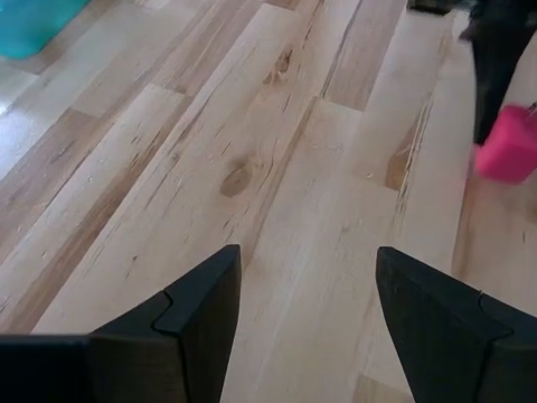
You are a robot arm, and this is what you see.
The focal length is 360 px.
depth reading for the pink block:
22.7 centimetres
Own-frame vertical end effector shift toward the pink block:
up
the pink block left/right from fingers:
right by 14.6 centimetres
